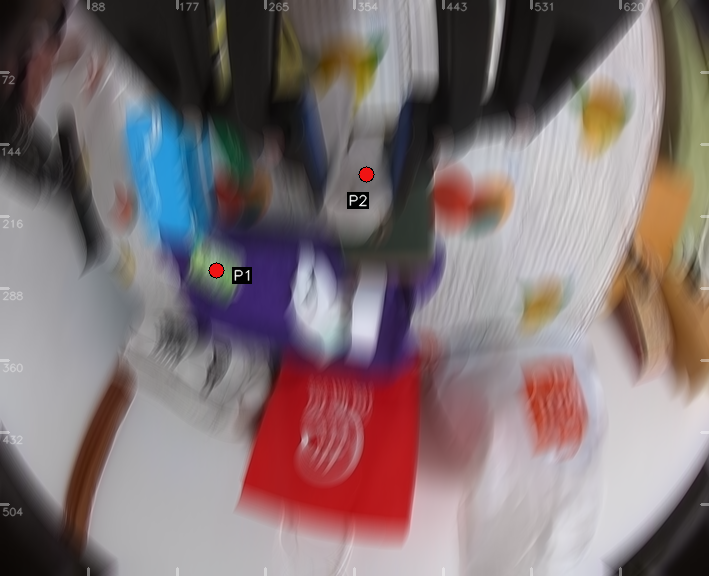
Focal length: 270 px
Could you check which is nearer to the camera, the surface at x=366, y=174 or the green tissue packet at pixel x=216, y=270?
the surface at x=366, y=174
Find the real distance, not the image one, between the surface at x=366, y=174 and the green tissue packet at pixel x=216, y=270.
28 centimeters
